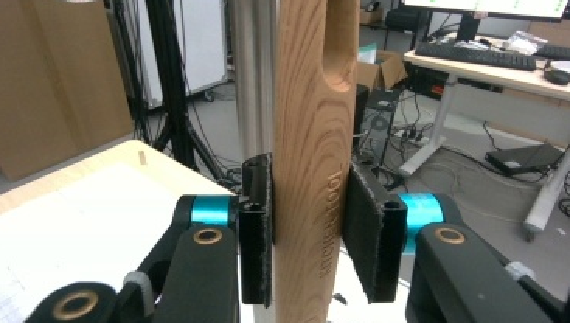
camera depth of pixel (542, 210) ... 1.5 metres
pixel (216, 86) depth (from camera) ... 2.7 metres
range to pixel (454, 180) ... 1.8 metres
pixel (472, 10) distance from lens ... 1.4 metres
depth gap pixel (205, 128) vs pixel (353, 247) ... 2.2 metres
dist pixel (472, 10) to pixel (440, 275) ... 1.7 metres
